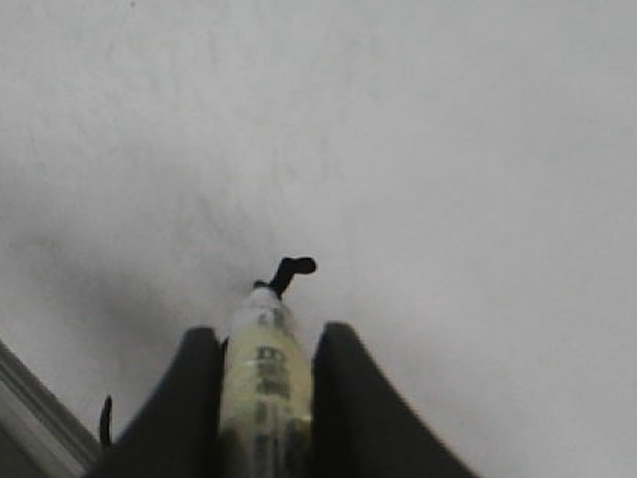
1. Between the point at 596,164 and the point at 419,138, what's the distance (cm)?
About 3.7 centimeters
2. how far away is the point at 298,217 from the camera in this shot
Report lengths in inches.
About 7.3 inches
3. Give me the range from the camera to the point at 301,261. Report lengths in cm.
About 18.6 centimeters
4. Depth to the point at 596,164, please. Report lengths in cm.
About 15.8 centimeters
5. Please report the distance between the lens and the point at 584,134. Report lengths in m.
About 0.158 meters
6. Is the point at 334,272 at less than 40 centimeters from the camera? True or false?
True
